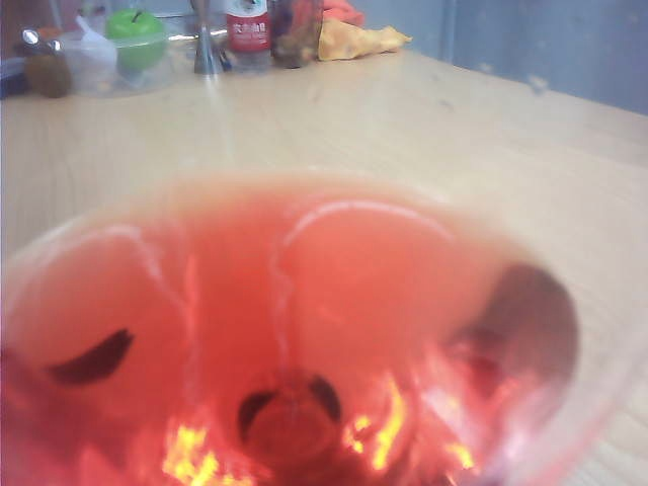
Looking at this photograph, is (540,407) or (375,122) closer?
(540,407)

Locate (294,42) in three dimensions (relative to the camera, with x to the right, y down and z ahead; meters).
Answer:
(-0.064, -0.359, 0.831)

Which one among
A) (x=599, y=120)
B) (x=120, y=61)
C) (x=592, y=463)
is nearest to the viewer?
(x=592, y=463)

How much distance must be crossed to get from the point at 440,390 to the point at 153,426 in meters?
0.141

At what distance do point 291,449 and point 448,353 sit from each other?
0.320 ft

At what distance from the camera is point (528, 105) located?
607 mm

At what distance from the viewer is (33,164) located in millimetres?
478

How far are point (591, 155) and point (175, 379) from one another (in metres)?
0.429

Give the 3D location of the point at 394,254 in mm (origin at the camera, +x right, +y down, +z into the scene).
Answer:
(46, 9, 329)

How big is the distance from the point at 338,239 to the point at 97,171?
26.8 cm

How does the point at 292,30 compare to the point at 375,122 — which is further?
the point at 292,30

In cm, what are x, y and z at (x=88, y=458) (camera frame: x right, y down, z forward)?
(-10.8, 9.7, 20.7)

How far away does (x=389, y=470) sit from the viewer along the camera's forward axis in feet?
0.661

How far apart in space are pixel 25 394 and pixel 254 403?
11.6 centimetres

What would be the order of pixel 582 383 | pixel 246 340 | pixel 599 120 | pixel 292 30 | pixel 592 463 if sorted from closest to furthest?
pixel 592 463 < pixel 582 383 < pixel 246 340 < pixel 599 120 < pixel 292 30

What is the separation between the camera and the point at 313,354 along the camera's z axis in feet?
0.834

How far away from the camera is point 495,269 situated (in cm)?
30.9

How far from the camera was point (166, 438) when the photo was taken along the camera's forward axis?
0.215 meters

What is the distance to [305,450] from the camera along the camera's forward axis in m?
0.210

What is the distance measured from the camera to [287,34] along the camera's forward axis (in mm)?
822

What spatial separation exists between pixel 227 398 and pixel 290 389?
3.2cm

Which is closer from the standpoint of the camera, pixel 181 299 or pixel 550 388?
pixel 550 388

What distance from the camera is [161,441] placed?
0.700 ft
